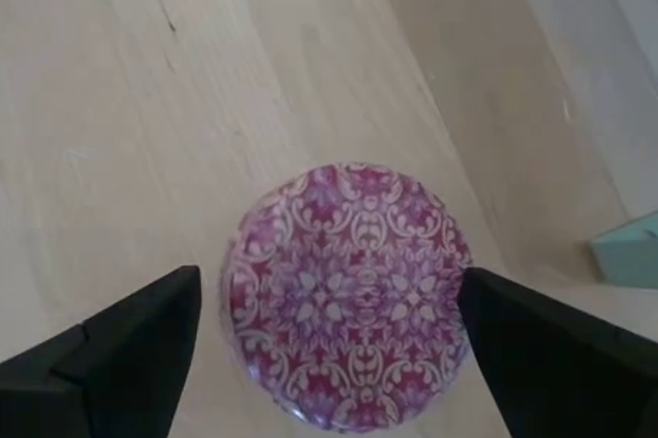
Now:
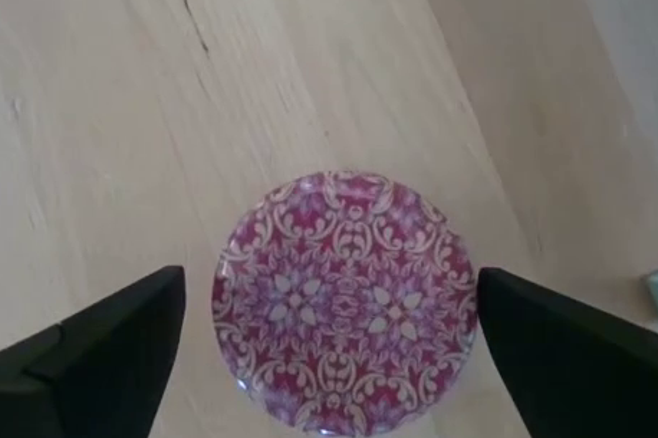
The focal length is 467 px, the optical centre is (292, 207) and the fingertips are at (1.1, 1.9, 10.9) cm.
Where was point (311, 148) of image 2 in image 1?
[282, 131]
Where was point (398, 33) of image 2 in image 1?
[361, 22]
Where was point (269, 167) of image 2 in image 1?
[241, 150]
